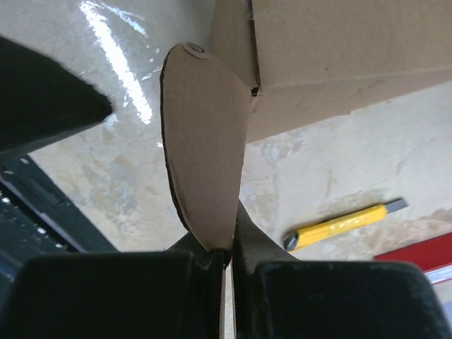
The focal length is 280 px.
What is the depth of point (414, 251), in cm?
38.2
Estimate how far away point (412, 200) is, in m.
0.332
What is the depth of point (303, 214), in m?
0.312
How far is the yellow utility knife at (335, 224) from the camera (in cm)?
33.6
